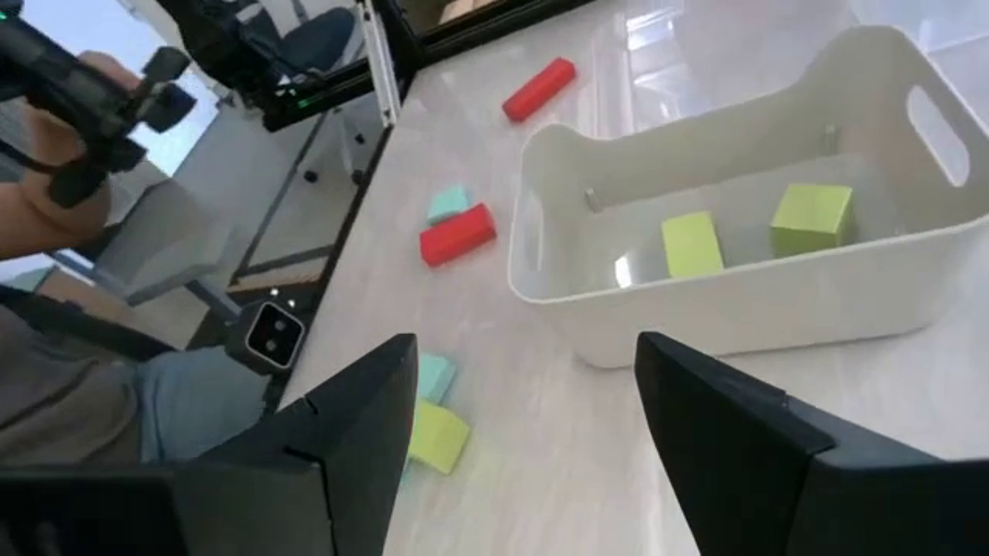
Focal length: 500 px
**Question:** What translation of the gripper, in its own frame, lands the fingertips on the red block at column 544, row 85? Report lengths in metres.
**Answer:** Using the gripper's own axes, the move from the fingertips to the red block at column 544, row 85 is 0.039 metres right, 0.055 metres up and 0.408 metres forward.

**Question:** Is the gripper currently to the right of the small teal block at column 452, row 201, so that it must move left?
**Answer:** yes

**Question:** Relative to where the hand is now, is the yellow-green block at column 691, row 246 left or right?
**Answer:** Right, no doubt.

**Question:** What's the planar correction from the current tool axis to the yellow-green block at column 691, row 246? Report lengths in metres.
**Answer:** Move the gripper 0.099 metres right and 0.027 metres down.

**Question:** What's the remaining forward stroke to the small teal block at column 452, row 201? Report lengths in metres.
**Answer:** Around 0.323 metres forward.

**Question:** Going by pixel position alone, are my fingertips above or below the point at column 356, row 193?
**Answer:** The fingertips appear below the point at column 356, row 193 in the photo.

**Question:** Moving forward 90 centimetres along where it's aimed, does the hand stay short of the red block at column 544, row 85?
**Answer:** no

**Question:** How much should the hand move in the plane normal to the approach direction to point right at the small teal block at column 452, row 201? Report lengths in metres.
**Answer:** Aligning the claw with the small teal block at column 452, row 201 in the end effector's frame takes 0.044 metres left and 0.037 metres down.

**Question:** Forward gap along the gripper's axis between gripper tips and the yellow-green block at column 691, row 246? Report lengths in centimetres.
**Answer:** 16.7 centimetres along the approach axis.

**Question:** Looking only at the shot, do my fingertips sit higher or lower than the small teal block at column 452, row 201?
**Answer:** The fingertips are lower in the shot.

